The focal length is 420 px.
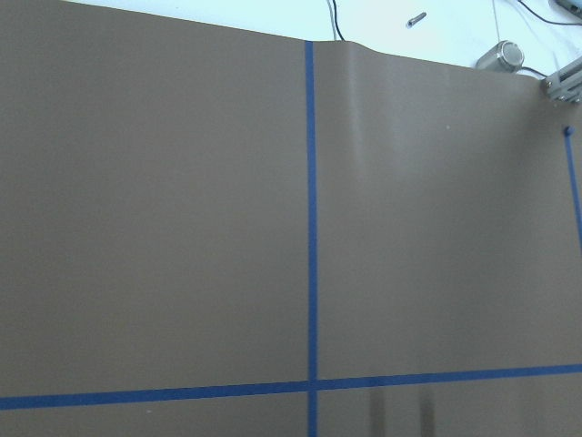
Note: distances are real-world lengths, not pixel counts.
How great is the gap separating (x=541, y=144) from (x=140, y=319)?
597 mm

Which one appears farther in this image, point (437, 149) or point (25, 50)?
point (437, 149)

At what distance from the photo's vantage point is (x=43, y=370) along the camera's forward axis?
0.366 metres

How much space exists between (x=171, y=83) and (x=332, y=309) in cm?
30.1

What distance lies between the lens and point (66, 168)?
0.403 meters

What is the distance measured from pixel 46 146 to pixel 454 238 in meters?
0.471

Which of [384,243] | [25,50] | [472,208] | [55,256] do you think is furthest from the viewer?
[472,208]

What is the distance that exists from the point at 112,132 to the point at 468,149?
448 mm

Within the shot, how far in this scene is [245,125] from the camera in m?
0.474

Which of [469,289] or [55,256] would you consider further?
[469,289]

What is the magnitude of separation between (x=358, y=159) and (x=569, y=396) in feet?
1.376

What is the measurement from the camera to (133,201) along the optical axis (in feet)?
1.372

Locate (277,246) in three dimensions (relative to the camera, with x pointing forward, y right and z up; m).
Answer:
(0.459, -0.015, -0.027)

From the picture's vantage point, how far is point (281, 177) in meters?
0.477

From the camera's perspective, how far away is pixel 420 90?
569mm

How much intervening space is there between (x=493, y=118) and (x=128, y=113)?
0.486 m

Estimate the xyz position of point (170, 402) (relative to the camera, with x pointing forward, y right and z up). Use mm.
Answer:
(394, -113, -169)

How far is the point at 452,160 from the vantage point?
56.4 centimetres

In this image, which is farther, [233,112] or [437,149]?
[437,149]

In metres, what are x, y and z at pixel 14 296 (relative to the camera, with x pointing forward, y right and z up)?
(0.369, -0.243, -0.066)

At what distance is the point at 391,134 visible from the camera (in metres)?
0.539

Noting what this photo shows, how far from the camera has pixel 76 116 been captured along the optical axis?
0.416 meters

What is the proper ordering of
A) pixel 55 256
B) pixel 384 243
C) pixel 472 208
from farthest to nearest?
pixel 472 208 > pixel 384 243 > pixel 55 256
